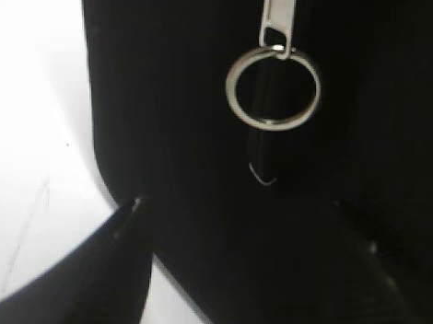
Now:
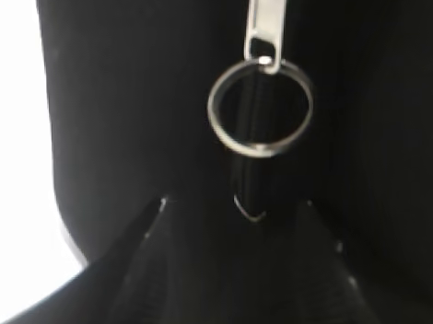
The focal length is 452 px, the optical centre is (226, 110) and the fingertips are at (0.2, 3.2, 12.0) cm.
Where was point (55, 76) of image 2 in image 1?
[96, 49]
